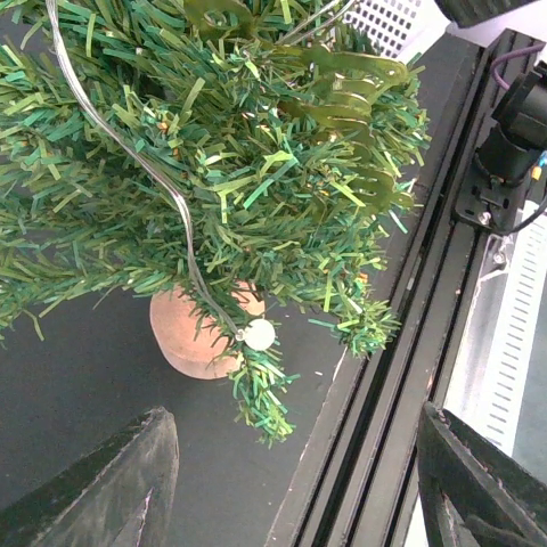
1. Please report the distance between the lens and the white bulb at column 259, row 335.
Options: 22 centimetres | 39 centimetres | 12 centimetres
22 centimetres
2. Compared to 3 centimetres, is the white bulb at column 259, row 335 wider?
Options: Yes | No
No
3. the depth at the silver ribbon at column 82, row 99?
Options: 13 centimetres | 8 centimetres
13 centimetres
